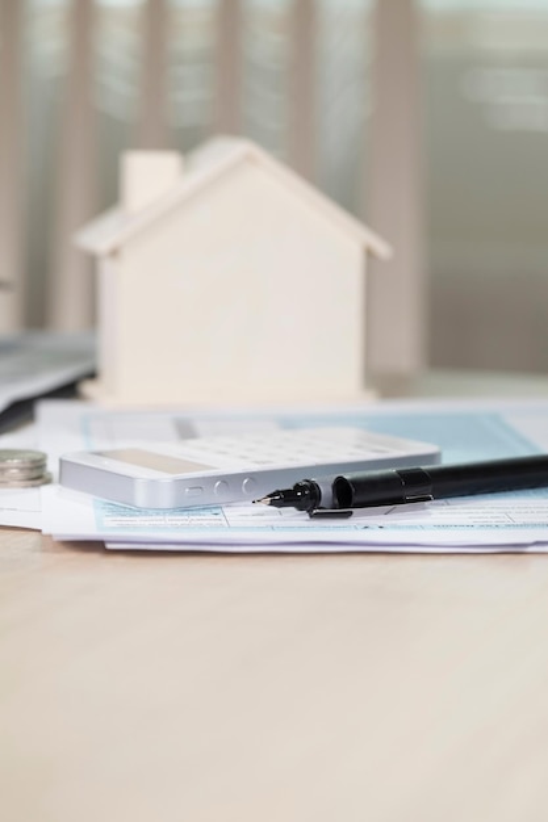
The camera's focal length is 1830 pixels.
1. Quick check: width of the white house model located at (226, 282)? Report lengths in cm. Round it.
About 12 cm
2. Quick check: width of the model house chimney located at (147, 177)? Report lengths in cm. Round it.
About 2 cm
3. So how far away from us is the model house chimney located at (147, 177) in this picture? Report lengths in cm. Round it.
About 78 cm
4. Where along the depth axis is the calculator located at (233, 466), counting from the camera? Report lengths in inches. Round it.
About 21 in
